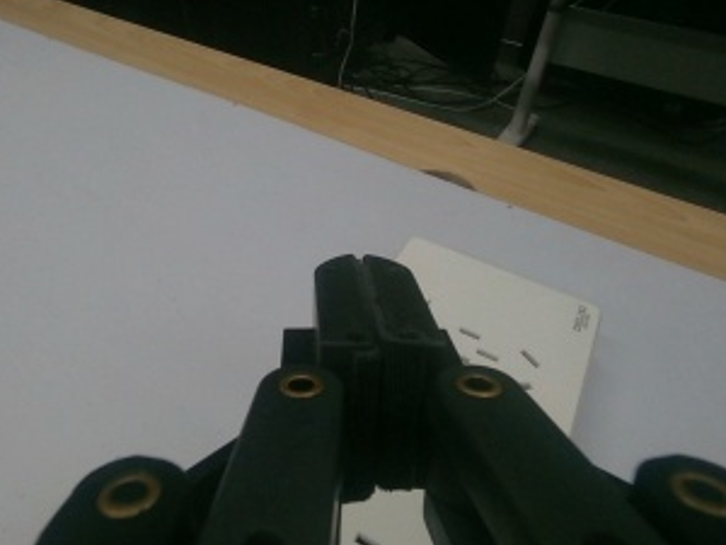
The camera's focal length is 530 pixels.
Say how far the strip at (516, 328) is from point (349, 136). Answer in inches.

8.7 in

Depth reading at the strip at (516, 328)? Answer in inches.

8.3 in

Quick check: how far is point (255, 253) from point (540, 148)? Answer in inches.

63.7 in

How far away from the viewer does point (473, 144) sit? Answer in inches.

15.5 in

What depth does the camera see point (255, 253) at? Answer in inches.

10.2 in

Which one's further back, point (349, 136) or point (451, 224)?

Point (349, 136)

